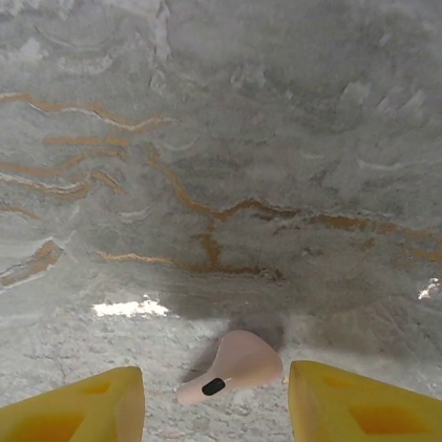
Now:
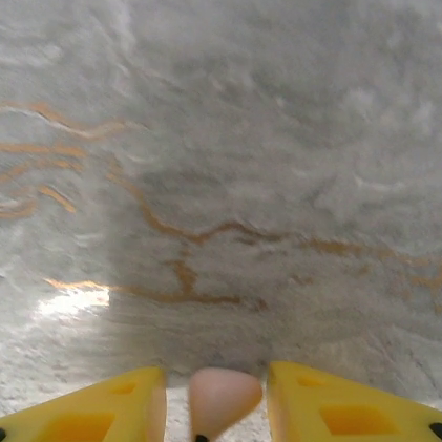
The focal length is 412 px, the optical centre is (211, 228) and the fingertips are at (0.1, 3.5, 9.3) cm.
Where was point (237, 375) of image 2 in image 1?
[258, 342]
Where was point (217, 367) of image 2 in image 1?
[240, 333]
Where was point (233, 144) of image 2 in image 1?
[251, 133]
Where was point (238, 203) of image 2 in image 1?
[256, 183]
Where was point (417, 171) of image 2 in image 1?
[413, 152]
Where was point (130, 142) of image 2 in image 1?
[166, 133]
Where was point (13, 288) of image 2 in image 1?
[70, 259]
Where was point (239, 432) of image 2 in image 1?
[262, 395]
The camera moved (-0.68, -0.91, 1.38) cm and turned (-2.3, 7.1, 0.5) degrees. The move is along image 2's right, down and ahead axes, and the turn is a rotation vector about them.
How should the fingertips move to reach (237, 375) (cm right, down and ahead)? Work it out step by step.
Same point in image 1: (258, 342)
Lens distortion: small
Without the rotation = (258, 342) rotated by (2.3, -7.1, -0.5) degrees = (207, 324)
Shift in y = 324 - 375 = -51 px
Pixels from centre = 324 - 228 = 96 px
Depth = (focal length × move down - pixels from centre × move ahead) / shift = (412 × (-0.91) - 96 × 1.38) / (-51) = (-374.92 - 132.48) / (-51) = -507.4 / (-51) = 9.9 cm
Right of the camera = (x - centre x) × depth / focal length = (237 - 211) × 9.9 / 412 = 0.6 cm
Down from the camera = (y - centre y) × depth / focal length = (375 - 228) × 9.9 / 412 = 3.5 cm
From the fingertips = (right, down, depth) - fingertips = (0.6, 3.5, 9.9) - (0.1, 3.5, 9.3) = (0.5, 0.0, 0.6) cm
Between the fingers? maybe
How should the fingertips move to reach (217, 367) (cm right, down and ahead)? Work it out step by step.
Same point in image 1: (240, 333)
Lens distortion: small
Without the rotation = (240, 333) rotated by (2.3, -7.1, -0.5) degrees = (190, 315)
Shift in y = 315 - 367 = -52 px
Pixels from centre = 315 - 228 = 87 px
Depth = (focal length × move down - pixels from centre × move ahead) / shift = (412 × (-0.91) - 87 × 1.38) / (-52) = (-374.92 - 120.06) / (-52) = -494.98 / (-52) = 9.5 cm
Right of the camera = (x - centre x) × depth / focal length = (217 - 211) × 9.5 / 412 = 0.1 cm
Down from the camera = (y - centre y) × depth / focal length = (367 - 228) × 9.5 / 412 = 3.2 cm
From the fingertips = (right, down, depth) - fingertips = (0.1, 3.2, 9.5) - (0.1, 3.5, 9.3) = (0.0, -0.3, 0.2) cm
Between the fingers? yes
